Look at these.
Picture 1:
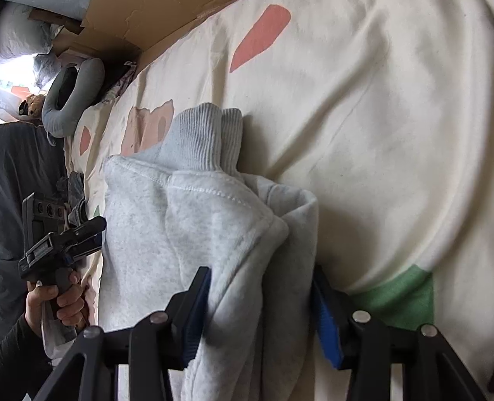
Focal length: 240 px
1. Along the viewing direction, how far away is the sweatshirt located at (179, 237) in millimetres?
~129 millimetres
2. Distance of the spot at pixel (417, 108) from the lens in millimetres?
~88 millimetres
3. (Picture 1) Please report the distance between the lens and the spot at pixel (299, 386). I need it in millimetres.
~101 millimetres
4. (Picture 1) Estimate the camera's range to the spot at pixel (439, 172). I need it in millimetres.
~80 millimetres
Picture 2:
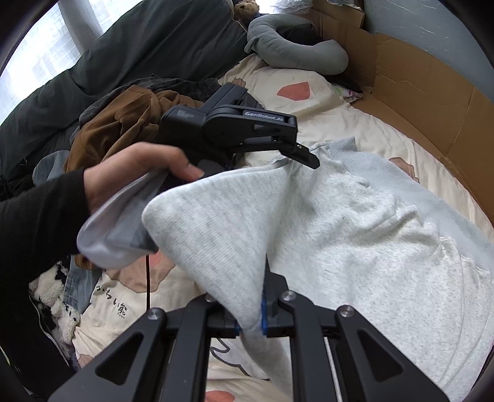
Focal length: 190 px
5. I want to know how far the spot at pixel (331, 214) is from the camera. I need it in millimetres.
~214 millimetres
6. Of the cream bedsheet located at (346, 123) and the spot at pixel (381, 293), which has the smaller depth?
the spot at pixel (381, 293)
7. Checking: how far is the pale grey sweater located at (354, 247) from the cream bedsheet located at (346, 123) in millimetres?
~248 millimetres
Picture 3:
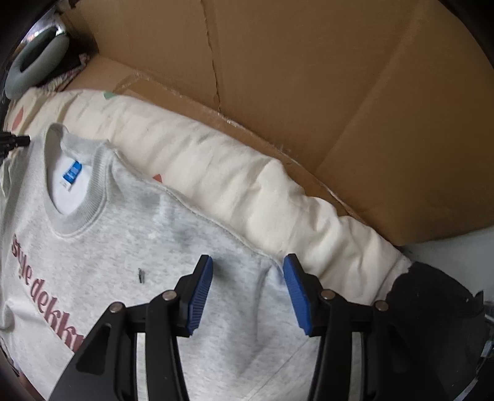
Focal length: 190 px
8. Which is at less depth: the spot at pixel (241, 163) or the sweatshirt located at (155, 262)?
the sweatshirt located at (155, 262)
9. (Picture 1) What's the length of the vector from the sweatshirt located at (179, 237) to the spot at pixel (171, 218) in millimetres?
~13 millimetres
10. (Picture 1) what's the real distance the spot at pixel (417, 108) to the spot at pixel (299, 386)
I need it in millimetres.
~159 millimetres
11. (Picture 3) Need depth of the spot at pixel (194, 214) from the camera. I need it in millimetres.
~125 millimetres
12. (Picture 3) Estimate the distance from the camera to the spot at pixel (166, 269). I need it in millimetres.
~119 millimetres
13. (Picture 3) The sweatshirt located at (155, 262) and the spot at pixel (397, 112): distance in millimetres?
~171 millimetres
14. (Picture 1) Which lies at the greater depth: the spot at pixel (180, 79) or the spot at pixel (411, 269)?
the spot at pixel (180, 79)
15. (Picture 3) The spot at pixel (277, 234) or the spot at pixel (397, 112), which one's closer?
the spot at pixel (397, 112)
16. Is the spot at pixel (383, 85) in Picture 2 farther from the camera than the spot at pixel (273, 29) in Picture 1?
yes
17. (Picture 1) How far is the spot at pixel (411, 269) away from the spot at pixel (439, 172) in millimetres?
~45 millimetres
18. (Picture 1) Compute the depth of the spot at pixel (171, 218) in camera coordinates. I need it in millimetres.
~134 millimetres
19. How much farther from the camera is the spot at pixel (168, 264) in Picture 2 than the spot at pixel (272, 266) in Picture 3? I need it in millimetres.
154 millimetres
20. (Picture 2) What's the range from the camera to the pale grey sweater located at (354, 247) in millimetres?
~192 millimetres
